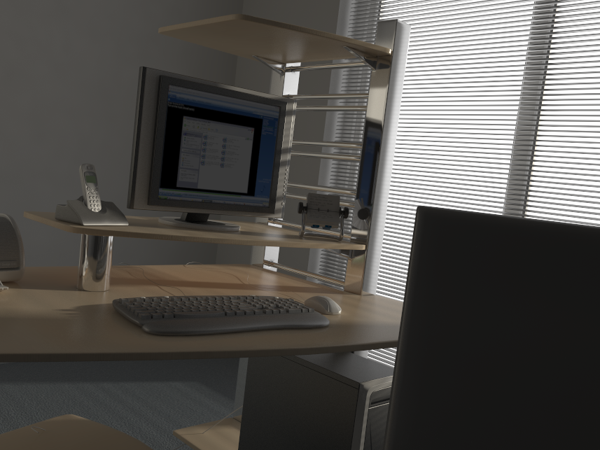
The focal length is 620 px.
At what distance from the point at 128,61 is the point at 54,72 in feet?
1.35

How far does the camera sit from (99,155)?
3.24m

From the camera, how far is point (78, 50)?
309 cm

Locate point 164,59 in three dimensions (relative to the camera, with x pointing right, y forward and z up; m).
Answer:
(-0.75, 3.43, 0.91)

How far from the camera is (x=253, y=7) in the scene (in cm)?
368

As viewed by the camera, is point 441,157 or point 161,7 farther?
point 161,7

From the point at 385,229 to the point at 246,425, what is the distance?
1505 millimetres

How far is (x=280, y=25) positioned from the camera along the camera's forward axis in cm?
167

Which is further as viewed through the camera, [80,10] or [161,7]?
[161,7]

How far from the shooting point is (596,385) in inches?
30.8

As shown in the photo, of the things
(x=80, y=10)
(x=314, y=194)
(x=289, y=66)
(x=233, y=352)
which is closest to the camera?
(x=233, y=352)

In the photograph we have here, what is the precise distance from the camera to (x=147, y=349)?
1098mm

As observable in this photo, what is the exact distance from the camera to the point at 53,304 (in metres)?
1.33

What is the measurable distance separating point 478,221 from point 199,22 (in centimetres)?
117

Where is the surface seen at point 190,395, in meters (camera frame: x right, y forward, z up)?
(-0.51, 2.88, -0.80)

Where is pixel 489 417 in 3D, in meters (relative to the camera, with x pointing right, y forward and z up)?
(0.24, 0.79, -0.24)

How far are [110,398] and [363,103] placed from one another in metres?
1.91

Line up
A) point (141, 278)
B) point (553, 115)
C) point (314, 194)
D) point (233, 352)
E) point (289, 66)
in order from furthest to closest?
point (553, 115) → point (289, 66) → point (314, 194) → point (141, 278) → point (233, 352)

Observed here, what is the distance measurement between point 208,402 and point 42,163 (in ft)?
4.67

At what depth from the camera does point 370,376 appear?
1.67 m

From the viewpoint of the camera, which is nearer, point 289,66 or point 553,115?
point 289,66

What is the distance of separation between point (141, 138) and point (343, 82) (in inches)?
72.5

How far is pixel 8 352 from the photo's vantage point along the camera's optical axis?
99 centimetres
